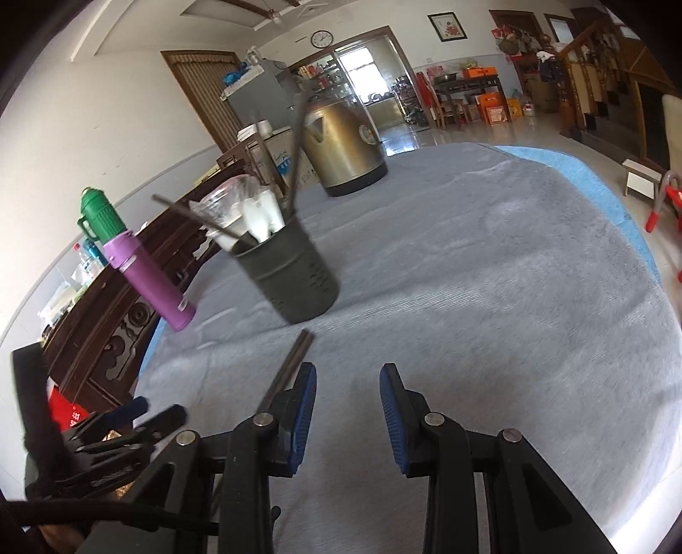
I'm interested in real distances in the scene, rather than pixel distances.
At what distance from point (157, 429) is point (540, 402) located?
0.863ft

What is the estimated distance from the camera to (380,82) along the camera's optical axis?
333.4 cm

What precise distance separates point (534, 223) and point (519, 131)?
10.700ft

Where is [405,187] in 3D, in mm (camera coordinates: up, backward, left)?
(200, -426, -106)

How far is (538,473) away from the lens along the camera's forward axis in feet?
0.151

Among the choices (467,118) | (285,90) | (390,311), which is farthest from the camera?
(467,118)

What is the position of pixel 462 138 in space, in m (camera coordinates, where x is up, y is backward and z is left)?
(1.957, -2.490, -1.413)

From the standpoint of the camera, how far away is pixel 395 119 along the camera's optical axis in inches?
150.61

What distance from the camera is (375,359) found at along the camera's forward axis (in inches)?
8.02

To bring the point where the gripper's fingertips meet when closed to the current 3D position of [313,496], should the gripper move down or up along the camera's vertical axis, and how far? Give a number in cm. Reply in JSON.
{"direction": "down", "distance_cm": 9.6}

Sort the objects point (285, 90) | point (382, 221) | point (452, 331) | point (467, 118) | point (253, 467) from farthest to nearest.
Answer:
point (467, 118) → point (285, 90) → point (382, 221) → point (452, 331) → point (253, 467)

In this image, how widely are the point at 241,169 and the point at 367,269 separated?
86.5 centimetres

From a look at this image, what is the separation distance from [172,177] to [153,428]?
7.086 feet

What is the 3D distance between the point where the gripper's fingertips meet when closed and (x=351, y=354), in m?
0.089

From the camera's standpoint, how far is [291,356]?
0.242 m

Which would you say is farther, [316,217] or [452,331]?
[316,217]

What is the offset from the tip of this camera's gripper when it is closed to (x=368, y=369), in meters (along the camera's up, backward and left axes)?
(-0.018, -0.071, -0.017)

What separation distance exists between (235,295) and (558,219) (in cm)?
46.8

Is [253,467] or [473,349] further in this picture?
[473,349]

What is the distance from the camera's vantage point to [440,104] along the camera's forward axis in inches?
119.31

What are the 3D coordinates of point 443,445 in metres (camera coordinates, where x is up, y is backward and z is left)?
(-0.042, -0.064, -0.029)

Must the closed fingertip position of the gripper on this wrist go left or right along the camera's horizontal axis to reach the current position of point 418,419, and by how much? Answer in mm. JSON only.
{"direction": "right", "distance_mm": 23}

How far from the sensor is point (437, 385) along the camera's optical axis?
6.48 inches

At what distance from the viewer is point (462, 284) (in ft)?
0.705

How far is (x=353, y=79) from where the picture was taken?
331.9cm

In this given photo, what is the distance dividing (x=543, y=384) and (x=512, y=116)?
436.3 cm

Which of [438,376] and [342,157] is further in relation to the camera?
[342,157]
